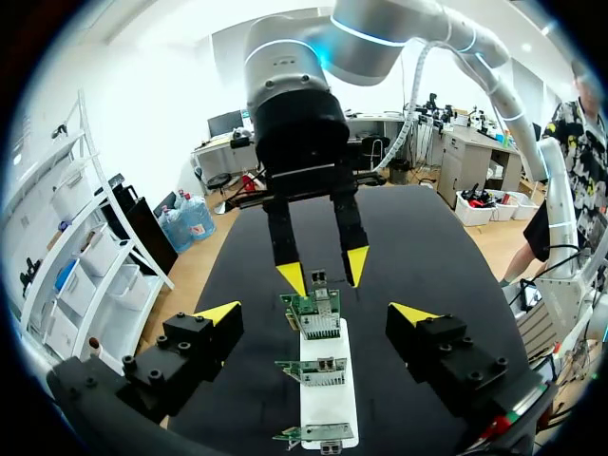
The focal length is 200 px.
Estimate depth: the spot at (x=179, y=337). about 2.4 inches
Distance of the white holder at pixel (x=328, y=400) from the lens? about 8.5 inches
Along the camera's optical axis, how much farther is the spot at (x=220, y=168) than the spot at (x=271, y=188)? about 106.9 inches
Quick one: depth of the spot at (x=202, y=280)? about 55.8 inches
